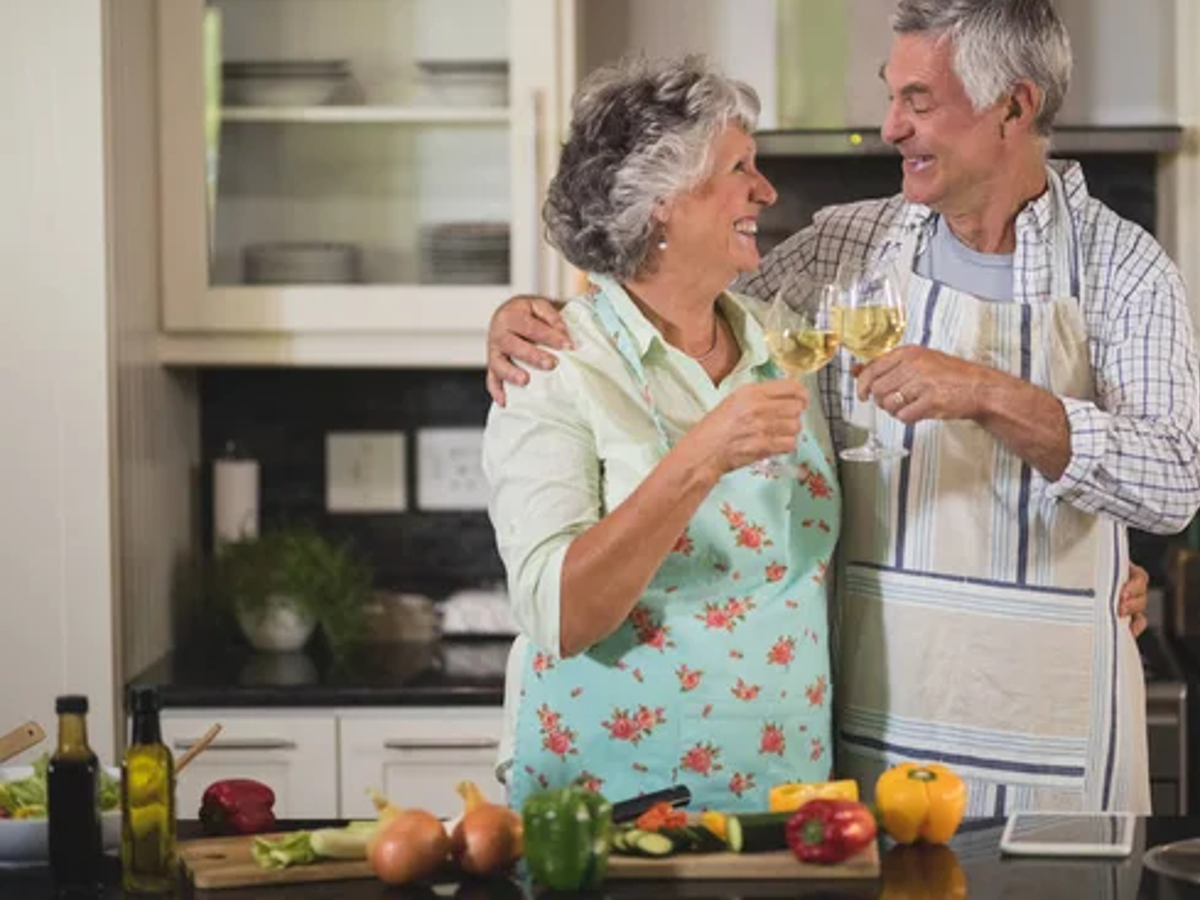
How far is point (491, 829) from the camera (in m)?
2.127
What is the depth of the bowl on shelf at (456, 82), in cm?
398.4
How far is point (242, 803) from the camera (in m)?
2.332
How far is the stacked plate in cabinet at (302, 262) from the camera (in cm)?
398.6
